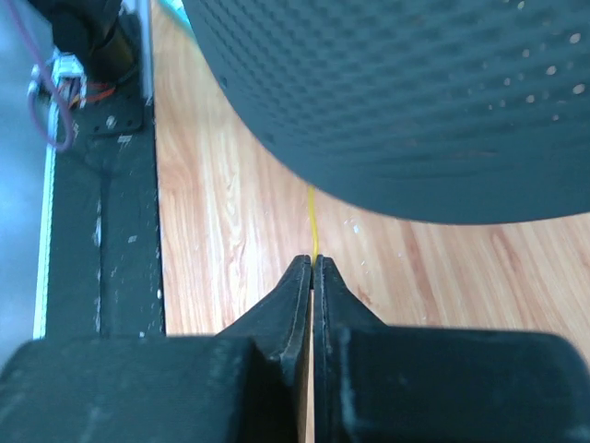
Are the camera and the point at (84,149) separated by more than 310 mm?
Yes
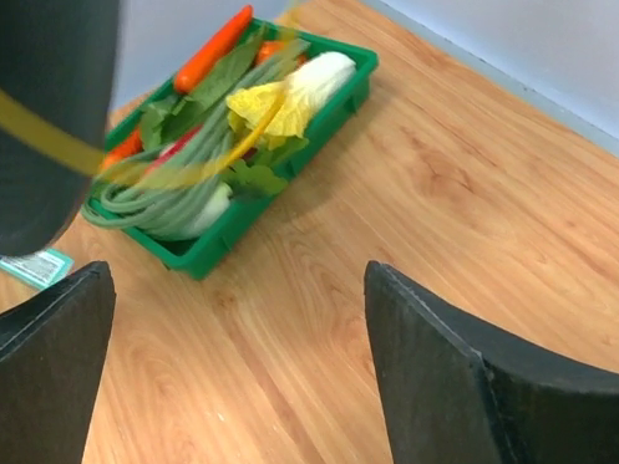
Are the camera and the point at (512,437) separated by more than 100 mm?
No
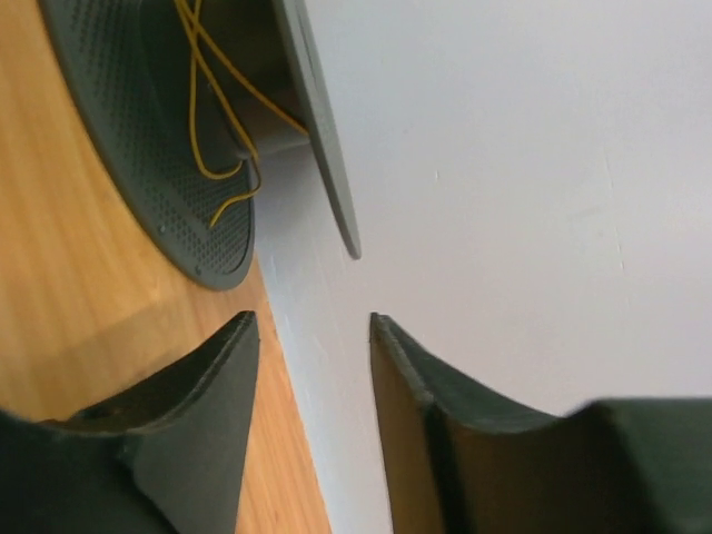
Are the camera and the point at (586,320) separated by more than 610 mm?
No
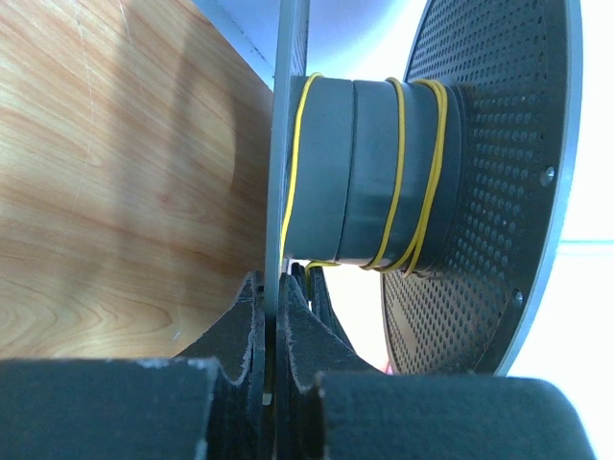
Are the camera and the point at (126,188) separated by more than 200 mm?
No
